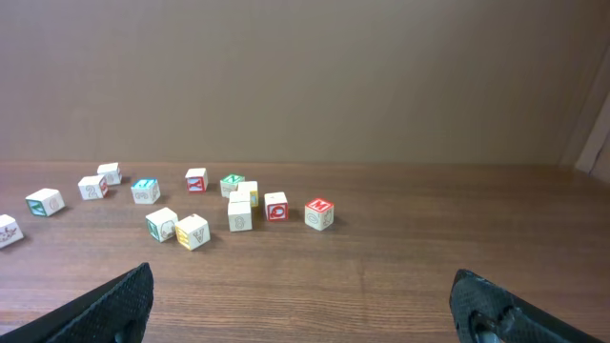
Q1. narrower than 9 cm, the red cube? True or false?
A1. true

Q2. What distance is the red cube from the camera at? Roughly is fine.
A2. 42 cm

